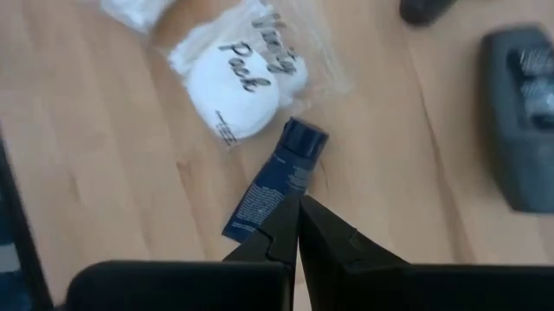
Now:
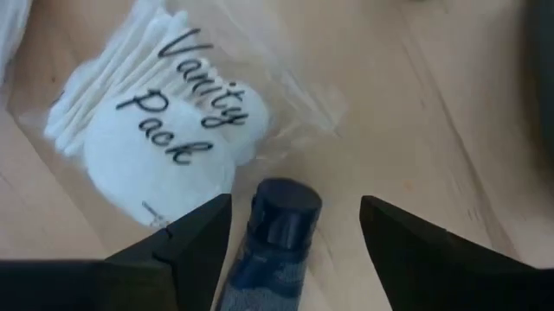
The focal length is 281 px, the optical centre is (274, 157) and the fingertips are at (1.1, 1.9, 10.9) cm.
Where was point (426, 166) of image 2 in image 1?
[403, 136]
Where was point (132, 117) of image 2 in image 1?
[227, 56]
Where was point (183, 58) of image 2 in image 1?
[266, 29]
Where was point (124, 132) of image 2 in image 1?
[219, 64]
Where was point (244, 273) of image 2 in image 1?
[267, 173]
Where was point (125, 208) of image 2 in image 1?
[204, 112]
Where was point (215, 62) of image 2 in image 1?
[284, 36]
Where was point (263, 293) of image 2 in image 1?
[275, 194]
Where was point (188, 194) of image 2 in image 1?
[246, 112]
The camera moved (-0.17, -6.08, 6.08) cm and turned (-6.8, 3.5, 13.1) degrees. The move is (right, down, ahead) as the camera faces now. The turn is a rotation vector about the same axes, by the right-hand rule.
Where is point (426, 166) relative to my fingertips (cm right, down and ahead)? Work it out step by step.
Same point in image 1: (403, 136)
Lens distortion: small
Corrected for the turn = (403, 136) rotated by (6.8, -3.5, -13.1) degrees = (374, 76)
Parallax in y = 76 − 166 = -90 px
Pixels from centre = 76 − 157 = -81 px
Depth = (focal length × move down − pixels from centre × move ahead) / parallax = (281 × (-6.08) − (-81) × 6.08) / (-90) = (-1708.48 − (-492.48)) / (-90) = -1216 / (-90) = 13.5 cm
Right of the camera = (x − centre x) × depth / focal length = (426 − 274) × 13.5 / 281 = 7.3 cm
Down from the camera = (y − centre y) × depth / focal length = (166 − 157) × 13.5 / 281 = 0.4 cm
Offset = (right, down, depth) − fingertips = (7.3, 0.4, 13.5) − (1.1, 1.9, 10.9) = (6.2, -1.5, 2.6) cm
Between the fingers? no
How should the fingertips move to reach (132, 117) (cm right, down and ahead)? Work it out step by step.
Same point in image 1: (227, 56)
Lens distortion: small
Corrected for the turn = (227, 56) rotated by (6.8, -3.5, -13.1) degrees = (179, 31)
Parallax in y = 31 − 117 = -86 px
Pixels from centre = 31 − 157 = -126 px
Depth = (focal length × move down − pixels from centre × move ahead) / parallax = (281 × (-6.08) − (-126) × 6.08) / (-86) = (-1708.48 − (-766.08)) / (-86) = -942.4 / (-86) = 11.0 cm
Right of the camera = (x − centre x) × depth / focal length = (132 − 274) × 11.0 / 281 = -5.6 cm
Down from the camera = (y − centre y) × depth / focal length = (117 − 157) × 11.0 / 281 = -1.6 cm
Offset = (right, down, depth) − fingertips = (-5.6, -1.6, 11.0) − (1.1, 1.9, 10.9) = (-6.7, -3.5, 0.1) cm
Between the fingers? no
